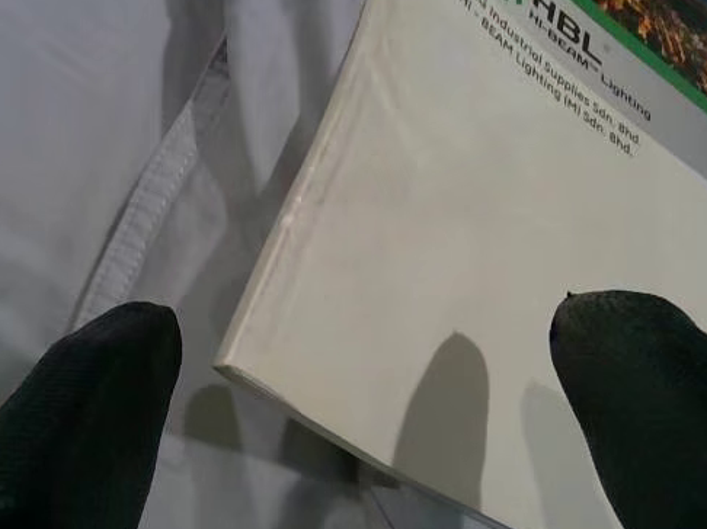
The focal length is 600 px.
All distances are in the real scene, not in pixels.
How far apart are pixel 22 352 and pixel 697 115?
0.232 m

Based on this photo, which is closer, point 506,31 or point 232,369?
point 232,369

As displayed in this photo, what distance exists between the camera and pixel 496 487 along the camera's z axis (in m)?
0.118

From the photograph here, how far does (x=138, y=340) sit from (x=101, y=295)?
82 mm

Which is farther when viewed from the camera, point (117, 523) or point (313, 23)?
point (313, 23)

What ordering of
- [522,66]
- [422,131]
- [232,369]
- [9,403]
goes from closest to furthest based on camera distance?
[9,403], [232,369], [422,131], [522,66]

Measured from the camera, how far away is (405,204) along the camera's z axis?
4.93 inches

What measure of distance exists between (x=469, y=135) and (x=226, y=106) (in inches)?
2.54

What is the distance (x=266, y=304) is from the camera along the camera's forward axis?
3.90 inches

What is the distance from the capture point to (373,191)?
4.74 inches

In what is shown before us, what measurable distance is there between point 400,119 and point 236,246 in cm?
5.4

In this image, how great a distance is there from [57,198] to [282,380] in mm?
101

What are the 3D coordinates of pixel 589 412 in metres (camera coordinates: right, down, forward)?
(0.036, 0.022, 0.090)

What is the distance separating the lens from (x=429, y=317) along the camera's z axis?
0.121 m

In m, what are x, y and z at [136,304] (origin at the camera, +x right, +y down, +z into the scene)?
(-0.036, 0.007, 0.094)

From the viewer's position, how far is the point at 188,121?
161 mm

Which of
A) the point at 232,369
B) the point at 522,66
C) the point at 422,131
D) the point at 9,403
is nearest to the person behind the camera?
the point at 9,403

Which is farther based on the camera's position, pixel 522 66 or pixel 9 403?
pixel 522 66

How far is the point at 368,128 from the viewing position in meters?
0.124

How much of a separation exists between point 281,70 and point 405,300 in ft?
0.226

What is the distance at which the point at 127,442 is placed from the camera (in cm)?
7.5

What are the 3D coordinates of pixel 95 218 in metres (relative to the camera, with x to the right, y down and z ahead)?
(-0.071, -0.013, 0.159)

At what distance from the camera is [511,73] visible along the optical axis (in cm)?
16.3
